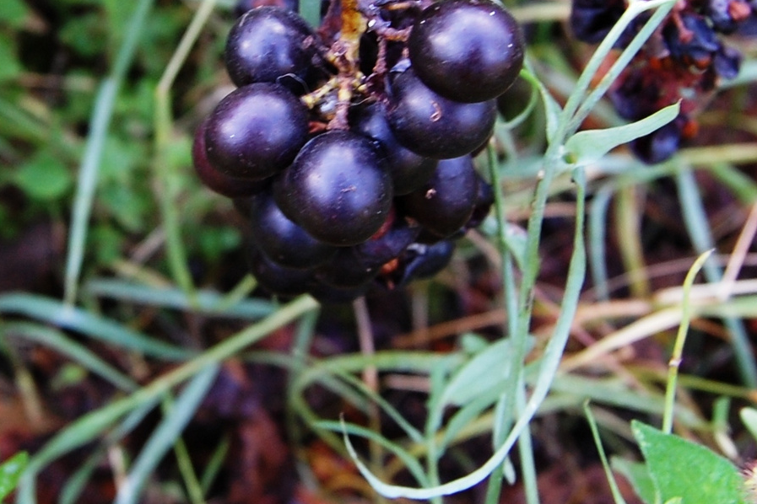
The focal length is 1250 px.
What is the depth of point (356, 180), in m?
0.17
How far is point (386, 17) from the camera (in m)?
0.18
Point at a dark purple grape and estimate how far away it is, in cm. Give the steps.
Location: (337, 188)
Edges: (283, 212), (385, 166)
Apparent size = √((385 - 283)² + (212 - 166)²) = 112 px
Real size ≈ 1.5 cm
Depth = focal length · real size / apparent size = 1250 · 1.5 / 112 = 16.7 cm
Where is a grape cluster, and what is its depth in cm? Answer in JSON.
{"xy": [357, 121], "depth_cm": 17.9}
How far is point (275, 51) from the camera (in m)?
0.18
